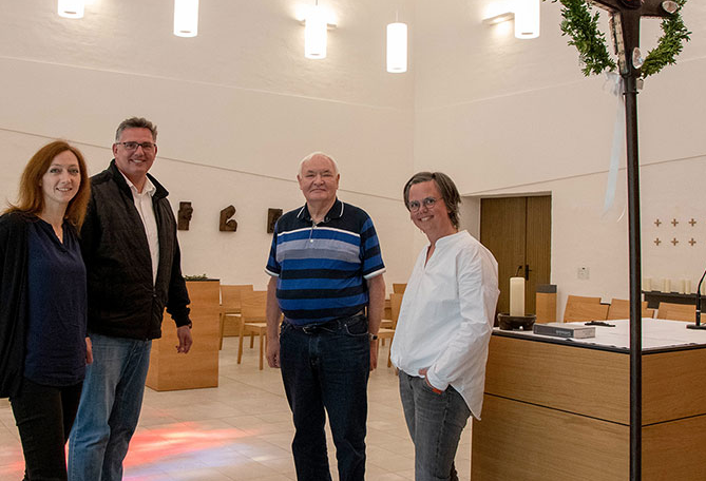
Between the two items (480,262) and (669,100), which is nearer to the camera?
(480,262)

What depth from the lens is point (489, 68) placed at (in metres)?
11.3

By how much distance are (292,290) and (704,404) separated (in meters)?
1.59

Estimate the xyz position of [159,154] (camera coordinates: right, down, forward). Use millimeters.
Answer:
(-2637, -1174, 10009)

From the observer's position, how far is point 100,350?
9.47 feet

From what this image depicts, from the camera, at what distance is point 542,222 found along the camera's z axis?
430 inches

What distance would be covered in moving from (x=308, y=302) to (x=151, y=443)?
2.22m

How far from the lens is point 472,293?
2413 mm

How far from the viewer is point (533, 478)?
253cm

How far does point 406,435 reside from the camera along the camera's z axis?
517 centimetres

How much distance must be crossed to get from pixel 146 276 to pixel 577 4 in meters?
1.93

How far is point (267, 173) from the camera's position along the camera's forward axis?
1096 centimetres

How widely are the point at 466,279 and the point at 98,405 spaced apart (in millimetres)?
1525

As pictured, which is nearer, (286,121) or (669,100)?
(669,100)

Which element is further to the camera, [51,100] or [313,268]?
[51,100]

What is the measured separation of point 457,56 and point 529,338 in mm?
9842

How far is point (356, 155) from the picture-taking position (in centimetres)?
1184

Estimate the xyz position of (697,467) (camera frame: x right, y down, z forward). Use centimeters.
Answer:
(109, 72, 242)

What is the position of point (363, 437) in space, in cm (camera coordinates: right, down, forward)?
(4, 83, 316)

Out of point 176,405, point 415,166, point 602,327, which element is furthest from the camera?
point 415,166

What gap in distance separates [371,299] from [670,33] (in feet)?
5.34

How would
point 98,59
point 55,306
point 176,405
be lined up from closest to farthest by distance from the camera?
point 55,306, point 176,405, point 98,59

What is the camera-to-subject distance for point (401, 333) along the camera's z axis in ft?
8.70
